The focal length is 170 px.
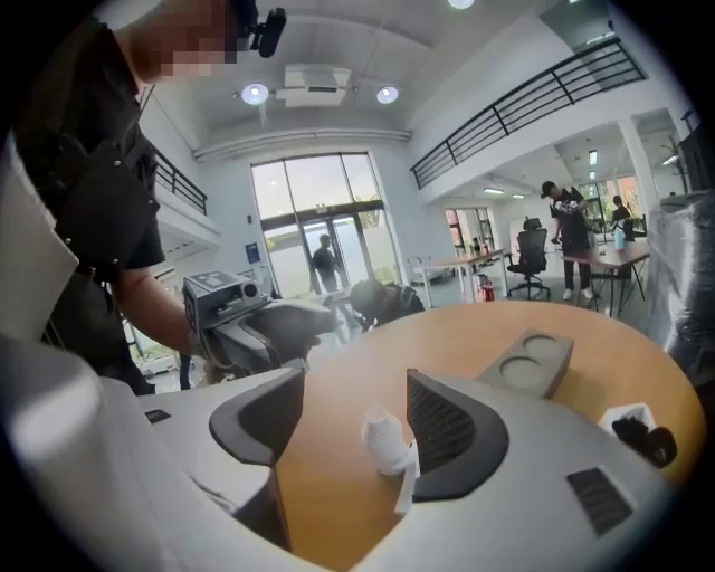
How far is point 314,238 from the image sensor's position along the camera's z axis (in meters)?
5.829

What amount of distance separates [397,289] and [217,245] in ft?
18.186

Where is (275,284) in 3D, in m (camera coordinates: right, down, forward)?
(-2.707, 0.022, 5.315)

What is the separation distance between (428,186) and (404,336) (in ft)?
23.738

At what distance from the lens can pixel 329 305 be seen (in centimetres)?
213.9

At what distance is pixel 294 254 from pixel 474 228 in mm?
9299

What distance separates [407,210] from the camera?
21.416 ft

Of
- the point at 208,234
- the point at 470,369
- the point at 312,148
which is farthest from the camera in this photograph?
the point at 312,148

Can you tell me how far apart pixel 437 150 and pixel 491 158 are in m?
2.257

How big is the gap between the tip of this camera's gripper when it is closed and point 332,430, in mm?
485

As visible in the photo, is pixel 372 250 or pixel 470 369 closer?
pixel 470 369

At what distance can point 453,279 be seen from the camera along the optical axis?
5.883 meters

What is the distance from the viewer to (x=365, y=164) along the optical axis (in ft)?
20.722

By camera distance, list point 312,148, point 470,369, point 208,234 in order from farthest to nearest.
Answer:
point 312,148
point 208,234
point 470,369

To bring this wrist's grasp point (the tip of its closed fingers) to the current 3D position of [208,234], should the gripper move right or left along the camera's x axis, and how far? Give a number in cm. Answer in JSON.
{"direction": "left", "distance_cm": 410.1}

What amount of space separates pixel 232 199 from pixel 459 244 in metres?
9.955

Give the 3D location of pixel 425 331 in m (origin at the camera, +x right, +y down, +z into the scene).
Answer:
(0.351, 0.244, 0.812)

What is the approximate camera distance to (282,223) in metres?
5.385

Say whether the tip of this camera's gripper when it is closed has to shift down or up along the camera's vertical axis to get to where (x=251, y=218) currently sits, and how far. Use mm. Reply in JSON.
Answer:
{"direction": "up", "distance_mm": 2178}

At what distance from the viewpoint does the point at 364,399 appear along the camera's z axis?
49.9 cm

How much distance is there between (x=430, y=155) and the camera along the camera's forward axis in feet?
17.657

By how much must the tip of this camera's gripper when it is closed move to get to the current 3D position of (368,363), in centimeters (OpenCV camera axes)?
(5.7, 29.3, 58.2)

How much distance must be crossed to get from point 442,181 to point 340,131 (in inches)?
167.94

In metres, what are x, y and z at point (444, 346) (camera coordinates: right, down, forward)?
(0.374, 0.270, 0.648)

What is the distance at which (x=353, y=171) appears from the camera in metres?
6.164

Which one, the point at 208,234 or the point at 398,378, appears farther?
the point at 208,234

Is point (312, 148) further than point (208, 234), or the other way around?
point (312, 148)
